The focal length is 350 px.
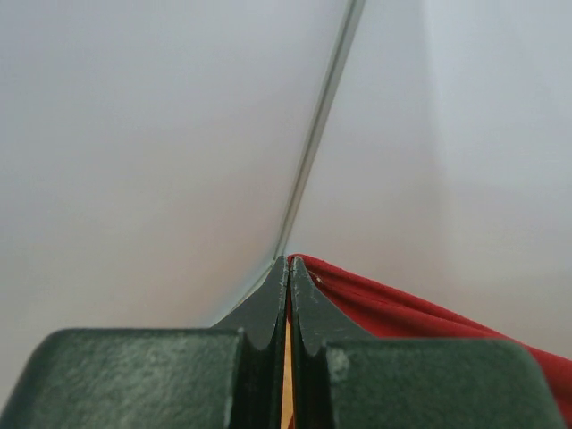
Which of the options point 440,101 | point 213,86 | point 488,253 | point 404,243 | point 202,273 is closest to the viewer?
point 213,86

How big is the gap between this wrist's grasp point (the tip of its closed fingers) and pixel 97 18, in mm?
268

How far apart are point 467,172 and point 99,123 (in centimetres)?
71.4

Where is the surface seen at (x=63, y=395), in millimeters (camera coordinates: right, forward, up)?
(-19, 29, -15)

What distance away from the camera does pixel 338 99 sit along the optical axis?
81.0cm

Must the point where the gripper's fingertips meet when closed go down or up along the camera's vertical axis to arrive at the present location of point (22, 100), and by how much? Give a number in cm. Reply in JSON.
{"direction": "up", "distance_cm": 10.6}

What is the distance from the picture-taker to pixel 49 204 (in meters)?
0.307

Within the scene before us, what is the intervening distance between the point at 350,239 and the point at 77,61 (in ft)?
2.570

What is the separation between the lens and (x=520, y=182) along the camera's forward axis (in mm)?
722

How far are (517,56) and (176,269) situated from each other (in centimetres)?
71.8

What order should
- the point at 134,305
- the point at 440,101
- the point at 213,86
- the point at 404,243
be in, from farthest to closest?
the point at 404,243, the point at 440,101, the point at 134,305, the point at 213,86

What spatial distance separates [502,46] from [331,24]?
323 millimetres

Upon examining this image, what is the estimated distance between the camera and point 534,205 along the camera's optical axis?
72.9 centimetres

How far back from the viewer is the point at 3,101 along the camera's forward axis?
0.793ft

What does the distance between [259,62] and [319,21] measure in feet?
0.651

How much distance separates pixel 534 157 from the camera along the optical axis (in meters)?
0.693

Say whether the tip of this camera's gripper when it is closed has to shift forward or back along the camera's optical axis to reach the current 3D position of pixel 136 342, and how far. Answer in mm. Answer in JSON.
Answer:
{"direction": "back", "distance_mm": 117}

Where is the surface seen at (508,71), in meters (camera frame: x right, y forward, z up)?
(0.410, 0.651, 0.276)

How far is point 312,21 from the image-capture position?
605mm

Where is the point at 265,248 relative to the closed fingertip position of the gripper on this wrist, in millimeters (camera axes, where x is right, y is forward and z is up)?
(-71, 815, -67)

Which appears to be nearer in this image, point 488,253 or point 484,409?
point 484,409

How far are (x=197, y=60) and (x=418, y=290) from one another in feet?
2.611

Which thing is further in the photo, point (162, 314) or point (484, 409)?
point (162, 314)

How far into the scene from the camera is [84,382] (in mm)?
30

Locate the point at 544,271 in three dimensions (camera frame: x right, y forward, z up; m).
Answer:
(0.570, 0.777, -0.122)

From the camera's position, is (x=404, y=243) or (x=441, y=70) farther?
(x=404, y=243)

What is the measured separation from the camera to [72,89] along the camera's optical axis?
0.281 metres
